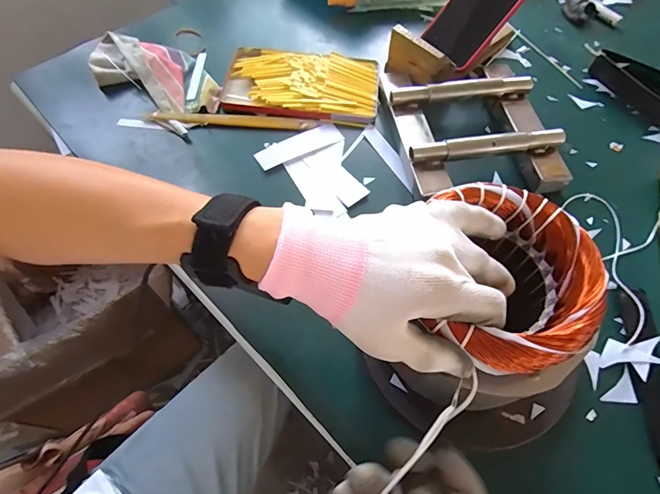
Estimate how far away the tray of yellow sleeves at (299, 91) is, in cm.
52.6
